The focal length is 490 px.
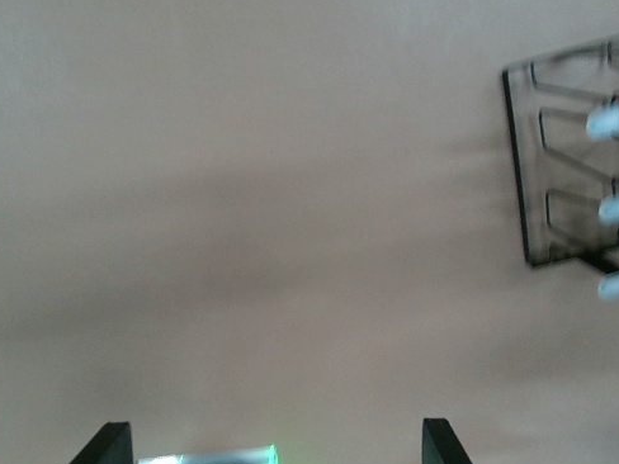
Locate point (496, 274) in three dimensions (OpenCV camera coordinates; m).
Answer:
(0.219, 0.050, 0.573)

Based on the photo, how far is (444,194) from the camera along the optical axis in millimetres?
542

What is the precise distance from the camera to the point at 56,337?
602 mm

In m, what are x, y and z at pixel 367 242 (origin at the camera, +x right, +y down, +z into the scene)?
(0.066, 0.012, 0.561)

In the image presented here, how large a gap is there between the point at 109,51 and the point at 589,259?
546mm

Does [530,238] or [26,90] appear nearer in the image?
[26,90]

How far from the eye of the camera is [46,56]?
497mm

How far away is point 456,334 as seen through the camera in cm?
59.9

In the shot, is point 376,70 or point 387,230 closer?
point 376,70

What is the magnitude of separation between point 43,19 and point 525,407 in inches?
28.17

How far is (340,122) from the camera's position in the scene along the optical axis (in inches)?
20.39

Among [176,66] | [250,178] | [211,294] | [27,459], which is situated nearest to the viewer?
[176,66]

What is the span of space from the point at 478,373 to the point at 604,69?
375mm

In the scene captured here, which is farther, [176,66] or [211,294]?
[211,294]

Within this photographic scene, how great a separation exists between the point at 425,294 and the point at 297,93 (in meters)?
0.27

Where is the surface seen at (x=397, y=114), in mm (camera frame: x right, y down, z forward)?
(92, -122, 515)

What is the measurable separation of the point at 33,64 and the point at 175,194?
19.0cm

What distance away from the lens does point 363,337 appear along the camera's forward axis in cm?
60.1

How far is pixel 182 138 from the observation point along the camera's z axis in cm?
52.4

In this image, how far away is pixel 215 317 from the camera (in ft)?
1.95

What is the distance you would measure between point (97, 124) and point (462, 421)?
574 millimetres

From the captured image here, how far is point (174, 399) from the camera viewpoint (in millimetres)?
631

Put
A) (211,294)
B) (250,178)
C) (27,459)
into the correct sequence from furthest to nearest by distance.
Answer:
(27,459)
(211,294)
(250,178)
